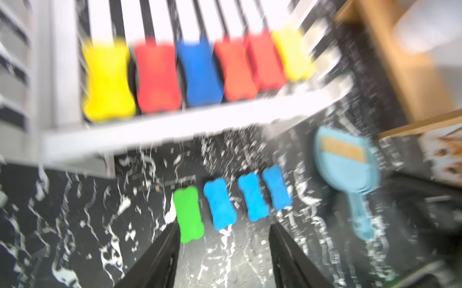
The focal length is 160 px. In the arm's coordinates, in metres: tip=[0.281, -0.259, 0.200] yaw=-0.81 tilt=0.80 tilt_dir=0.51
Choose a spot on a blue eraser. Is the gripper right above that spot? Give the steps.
Blue eraser: at (215, 191)
Where the gripper would land: (199, 208)
Error right in the image: about 0.026 m
Error up in the image: about 0.025 m
Image right, in the arm's axes = (cos(yaw), sin(yaw)) = (cos(-0.81), sin(-0.81)) = (0.689, -0.724)
Image up, in the arm's axes = (-sin(yaw), cos(yaw)) = (0.724, 0.689)
Move = error right * image right + error up * image up = 0.026 * (0.689, -0.724) + 0.025 * (0.724, 0.689) = (0.036, -0.002) m
New position = tip + move = (0.281, -0.259) + (0.036, -0.002) = (0.317, -0.261) m
Length of the move = sqrt(0.036^2 + (-0.002)^2) = 0.036 m
Lined up (within 0.02 m)? 0.036 >= 0.02, so no
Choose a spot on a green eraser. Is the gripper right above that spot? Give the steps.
Green eraser: at (185, 196)
Where the gripper would land: (199, 208)
Error right in the image: about -0.022 m
Error up in the image: about 0.018 m
Image right, in the arm's axes = (cos(yaw), sin(yaw)) = (cos(-0.81), sin(-0.81)) = (0.689, -0.724)
Image up, in the arm's axes = (-sin(yaw), cos(yaw)) = (0.724, 0.689)
Move = error right * image right + error up * image up = -0.022 * (0.689, -0.724) + 0.018 * (0.724, 0.689) = (-0.002, 0.028) m
New position = tip + move = (0.281, -0.259) + (-0.002, 0.028) = (0.279, -0.231) m
Length of the move = sqrt((-0.002)^2 + 0.028^2) = 0.028 m
Lined up (within 0.02 m)? 0.028 >= 0.02, so no
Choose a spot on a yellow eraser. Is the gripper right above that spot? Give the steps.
Yellow eraser: at (108, 103)
Where the gripper would land: (199, 208)
Error right in the image: about -0.090 m
Error up in the image: about 0.087 m
Image right, in the arm's axes = (cos(yaw), sin(yaw)) = (cos(-0.81), sin(-0.81)) = (0.689, -0.724)
Image up, in the arm's axes = (-sin(yaw), cos(yaw)) = (0.724, 0.689)
Move = error right * image right + error up * image up = -0.090 * (0.689, -0.724) + 0.087 * (0.724, 0.689) = (0.001, 0.125) m
New position = tip + move = (0.281, -0.259) + (0.001, 0.125) = (0.282, -0.134) m
Length of the move = sqrt(0.001^2 + 0.125^2) = 0.125 m
Lined up (within 0.02 m)? 0.125 >= 0.02, so no
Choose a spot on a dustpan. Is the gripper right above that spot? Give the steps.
Dustpan: at (353, 177)
Where the gripper would land: (199, 208)
Error right in the image: about 0.317 m
Error up in the image: about 0.052 m
Image right, in the arm's axes = (cos(yaw), sin(yaw)) = (cos(-0.81), sin(-0.81)) = (0.689, -0.724)
Image up, in the arm's axes = (-sin(yaw), cos(yaw)) = (0.724, 0.689)
Move = error right * image right + error up * image up = 0.317 * (0.689, -0.724) + 0.052 * (0.724, 0.689) = (0.256, -0.194) m
New position = tip + move = (0.281, -0.259) + (0.256, -0.194) = (0.537, -0.453) m
Length of the move = sqrt(0.256^2 + (-0.194)^2) = 0.321 m
Lined up (within 0.02 m)? 0.321 >= 0.02, so no
